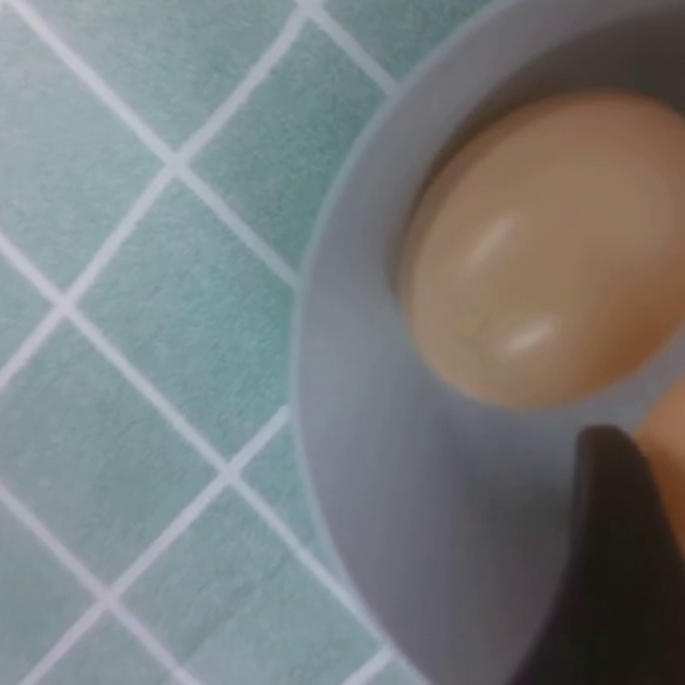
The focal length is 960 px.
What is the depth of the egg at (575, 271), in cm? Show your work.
Actual span ≈ 4.7 cm
Opposite edges: (499, 119), (626, 373)
Apparent span = sqrt((626 - 499)^2 + (373 - 119)^2) = 284 px
Depth = focal length * actual span / apparent span = 960 * 4.7 / 284 = 15.9 cm
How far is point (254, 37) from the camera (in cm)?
19.0
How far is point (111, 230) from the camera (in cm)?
20.4
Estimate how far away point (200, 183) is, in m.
0.197
